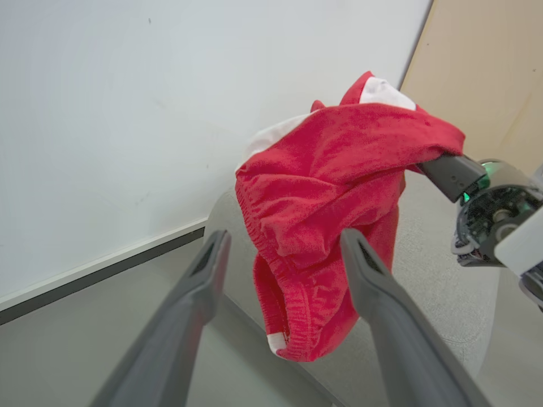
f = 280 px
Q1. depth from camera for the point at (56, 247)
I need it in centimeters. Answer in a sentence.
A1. The point at (56, 247) has a depth from the camera of 59.7 centimeters.

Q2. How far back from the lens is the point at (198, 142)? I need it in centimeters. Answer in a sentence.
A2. Seen from the camera, the point at (198, 142) lies at a depth of 75.9 centimeters.

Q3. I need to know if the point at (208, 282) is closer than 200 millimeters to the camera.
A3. Yes

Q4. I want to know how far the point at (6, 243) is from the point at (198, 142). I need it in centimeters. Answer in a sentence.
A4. The distance from the point at (6, 243) to the point at (198, 142) is 46.3 centimeters.

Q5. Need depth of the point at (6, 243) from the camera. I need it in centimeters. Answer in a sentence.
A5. The point at (6, 243) has a depth from the camera of 52.0 centimeters.

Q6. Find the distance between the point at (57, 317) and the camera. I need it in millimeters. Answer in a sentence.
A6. The point at (57, 317) has a depth from the camera of 630 millimeters.

